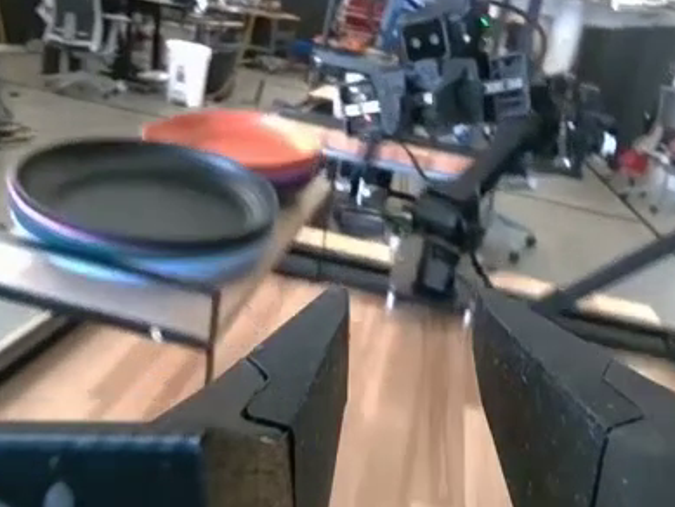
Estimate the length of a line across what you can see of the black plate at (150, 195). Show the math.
Physical span: about 19.3 cm
Edges: (11, 173), (275, 215)
Span in the image = sqrt((275 - 11)^2 + (215 - 173)^2) = 267 px
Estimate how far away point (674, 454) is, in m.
0.050
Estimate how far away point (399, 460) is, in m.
0.492
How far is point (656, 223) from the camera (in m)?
4.540
